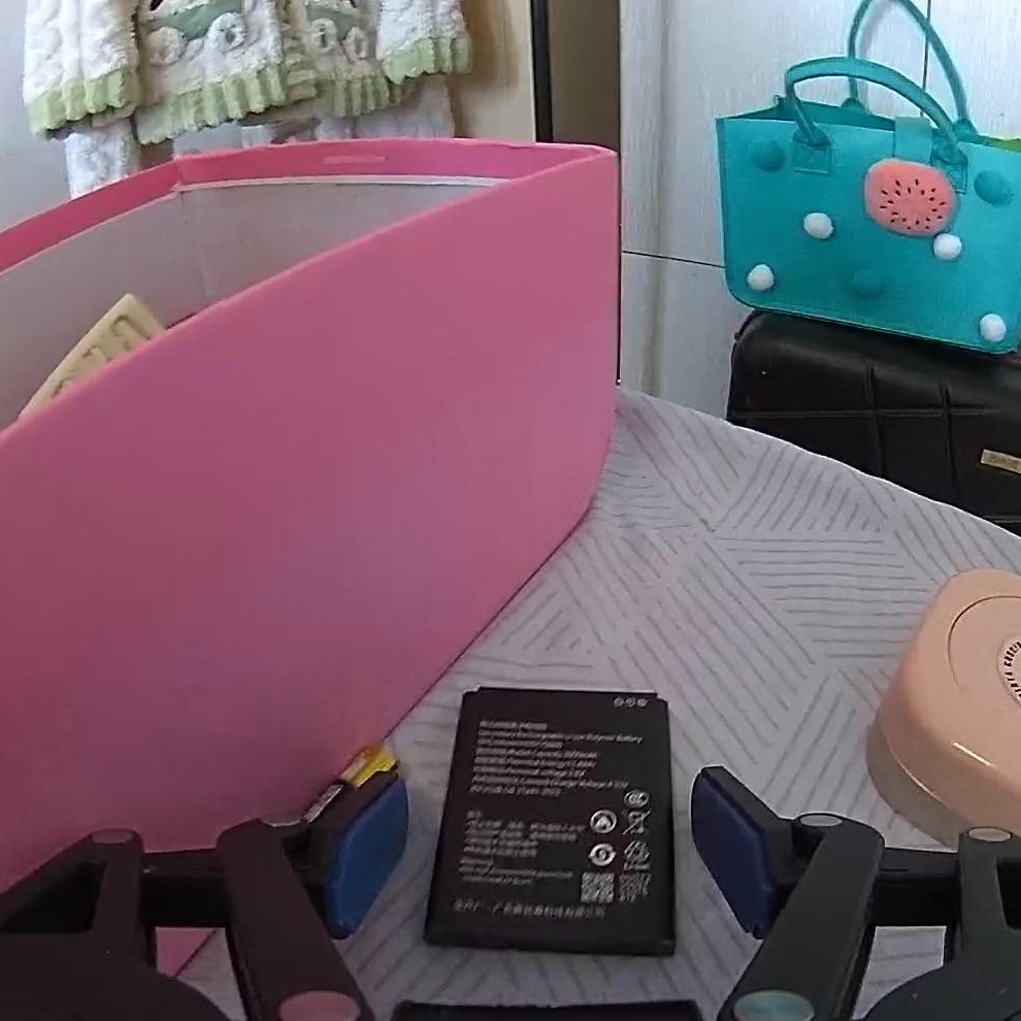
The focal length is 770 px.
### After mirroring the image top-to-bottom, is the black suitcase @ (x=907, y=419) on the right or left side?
right

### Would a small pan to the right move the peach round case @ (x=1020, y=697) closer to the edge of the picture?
no

